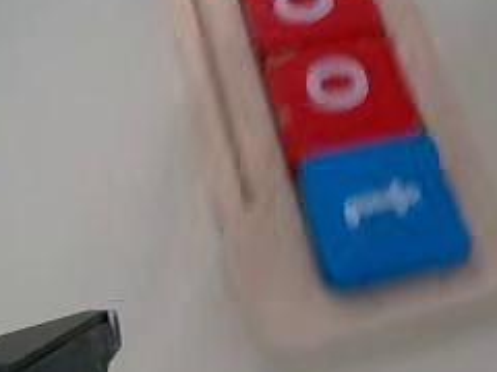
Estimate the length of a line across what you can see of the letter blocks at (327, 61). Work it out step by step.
True size ≈ 6.1 cm
Opposite edges: (194, 95), (425, 37)
Size in pixels = √((425 − 194)² + (95 − 37)²) = 238 px
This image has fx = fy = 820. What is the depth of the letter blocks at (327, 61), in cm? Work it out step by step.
Distance = focal length × true size / size in pixels = 820 × 6.1 / 238 = 21.0 cm
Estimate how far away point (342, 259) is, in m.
0.176
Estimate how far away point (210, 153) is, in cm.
20.0
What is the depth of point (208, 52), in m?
0.209
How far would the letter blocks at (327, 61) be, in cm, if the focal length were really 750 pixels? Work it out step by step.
Distance = focal length × true size / size in pixels = 750 × 6.1 / 238 = 19.2 cm
